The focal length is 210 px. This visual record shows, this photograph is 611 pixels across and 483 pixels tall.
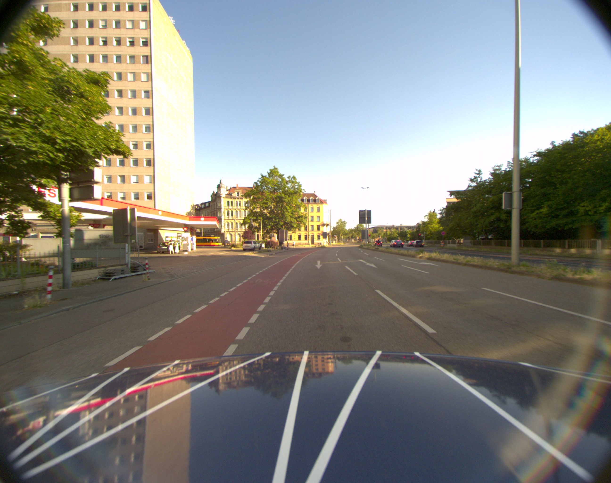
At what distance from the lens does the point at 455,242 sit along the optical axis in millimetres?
40678

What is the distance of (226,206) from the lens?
75.6 m

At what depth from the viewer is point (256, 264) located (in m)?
16.4

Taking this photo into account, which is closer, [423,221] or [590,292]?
[590,292]

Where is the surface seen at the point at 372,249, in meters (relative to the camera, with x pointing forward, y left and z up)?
(29.51, -9.02, -0.79)

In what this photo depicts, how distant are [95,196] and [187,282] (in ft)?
14.1

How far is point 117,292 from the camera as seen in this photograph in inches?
295

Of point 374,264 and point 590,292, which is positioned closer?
point 590,292

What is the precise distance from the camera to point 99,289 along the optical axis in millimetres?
7839

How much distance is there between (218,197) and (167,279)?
71828 mm

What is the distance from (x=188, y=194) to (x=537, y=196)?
53.8 m

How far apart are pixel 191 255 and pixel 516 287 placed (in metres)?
26.4

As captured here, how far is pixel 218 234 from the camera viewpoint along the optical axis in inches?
3105

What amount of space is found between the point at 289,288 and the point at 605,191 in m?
25.3

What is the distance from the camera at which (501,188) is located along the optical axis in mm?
26571

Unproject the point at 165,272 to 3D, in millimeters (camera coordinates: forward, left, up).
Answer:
(11576, 7635, -1552)

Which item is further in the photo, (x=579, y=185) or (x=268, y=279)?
(x=579, y=185)

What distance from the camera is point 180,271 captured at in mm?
12126

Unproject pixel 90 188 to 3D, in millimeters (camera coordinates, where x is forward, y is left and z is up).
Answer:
(7169, 7215, 1863)

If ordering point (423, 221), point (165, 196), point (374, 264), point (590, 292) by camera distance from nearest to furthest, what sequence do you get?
point (590, 292)
point (374, 264)
point (165, 196)
point (423, 221)

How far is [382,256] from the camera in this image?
64.4 ft

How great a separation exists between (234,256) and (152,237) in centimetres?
2291

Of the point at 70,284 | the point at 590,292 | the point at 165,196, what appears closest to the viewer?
the point at 590,292
